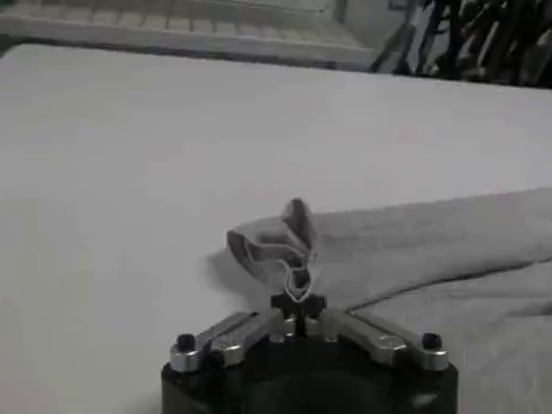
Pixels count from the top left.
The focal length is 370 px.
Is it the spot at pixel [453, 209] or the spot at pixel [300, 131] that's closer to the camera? The nearer one is the spot at pixel [453, 209].
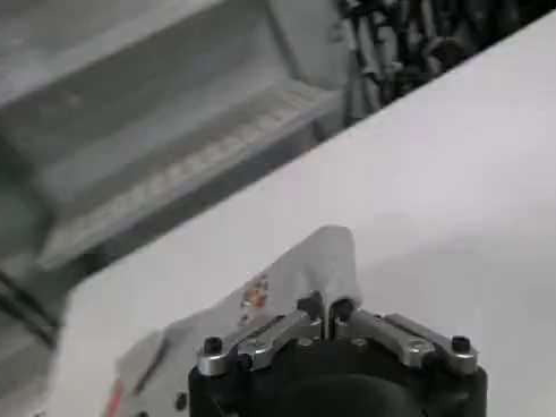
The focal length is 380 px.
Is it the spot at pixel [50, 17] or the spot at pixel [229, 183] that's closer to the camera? The nearer one is the spot at pixel [50, 17].
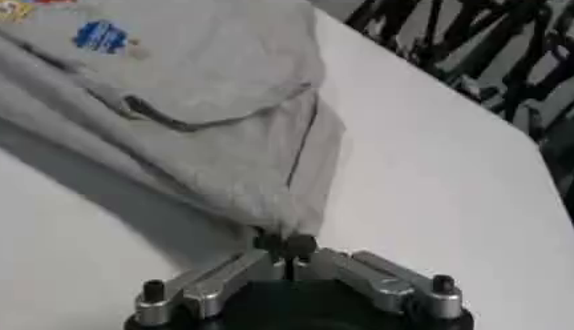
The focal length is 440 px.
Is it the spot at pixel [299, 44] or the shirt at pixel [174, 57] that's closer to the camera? The nearer one is the shirt at pixel [174, 57].
